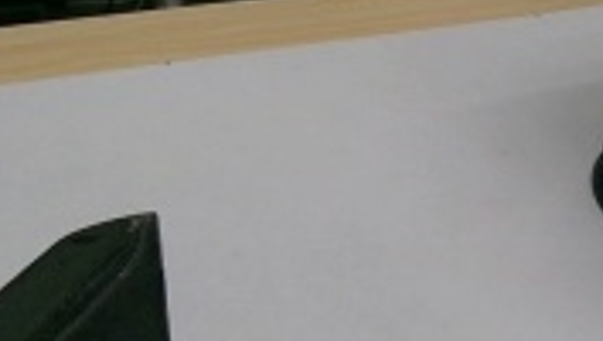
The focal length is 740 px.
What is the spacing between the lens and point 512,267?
0.25 meters

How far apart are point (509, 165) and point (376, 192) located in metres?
0.06

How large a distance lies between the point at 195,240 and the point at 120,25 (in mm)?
204

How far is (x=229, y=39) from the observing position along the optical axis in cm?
41.7

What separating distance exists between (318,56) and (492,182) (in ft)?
0.40

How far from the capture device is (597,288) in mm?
243

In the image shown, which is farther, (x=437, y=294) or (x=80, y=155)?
(x=80, y=155)

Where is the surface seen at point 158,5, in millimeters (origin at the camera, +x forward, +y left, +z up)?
(1811, 318, 373)

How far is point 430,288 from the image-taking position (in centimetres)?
24.5

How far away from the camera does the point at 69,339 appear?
78 mm

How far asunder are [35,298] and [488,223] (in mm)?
213

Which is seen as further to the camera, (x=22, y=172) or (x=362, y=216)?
(x=22, y=172)

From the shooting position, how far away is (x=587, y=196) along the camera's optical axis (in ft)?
0.93

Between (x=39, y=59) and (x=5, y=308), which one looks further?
(x=39, y=59)

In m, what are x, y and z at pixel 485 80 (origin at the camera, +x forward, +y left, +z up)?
(0.352, -0.088, 0.043)

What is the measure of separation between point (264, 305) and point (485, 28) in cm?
22.3

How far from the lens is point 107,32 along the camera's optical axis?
425 millimetres

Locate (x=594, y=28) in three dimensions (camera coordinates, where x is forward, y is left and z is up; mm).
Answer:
(394, -159, 77)

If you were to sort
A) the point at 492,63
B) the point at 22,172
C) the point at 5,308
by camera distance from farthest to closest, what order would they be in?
the point at 492,63
the point at 22,172
the point at 5,308

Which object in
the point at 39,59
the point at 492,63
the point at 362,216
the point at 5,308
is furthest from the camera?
the point at 39,59

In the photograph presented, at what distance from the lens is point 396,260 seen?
25.7 centimetres

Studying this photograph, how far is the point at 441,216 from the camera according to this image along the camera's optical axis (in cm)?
27.5

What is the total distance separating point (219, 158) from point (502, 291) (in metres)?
0.13
